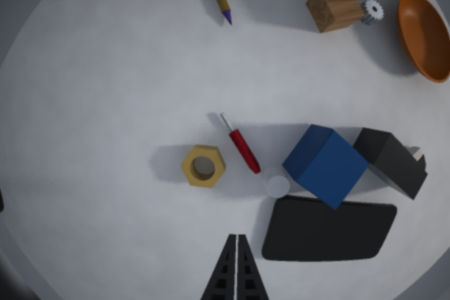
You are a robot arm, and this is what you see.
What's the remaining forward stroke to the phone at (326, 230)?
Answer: The phone at (326, 230): 0.079 metres.
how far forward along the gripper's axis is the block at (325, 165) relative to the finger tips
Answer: That'd be 0.044 metres.
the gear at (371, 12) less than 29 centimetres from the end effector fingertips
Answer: Yes.
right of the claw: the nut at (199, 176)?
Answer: No.
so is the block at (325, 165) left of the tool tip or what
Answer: No.
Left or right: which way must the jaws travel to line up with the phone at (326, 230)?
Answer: Right.
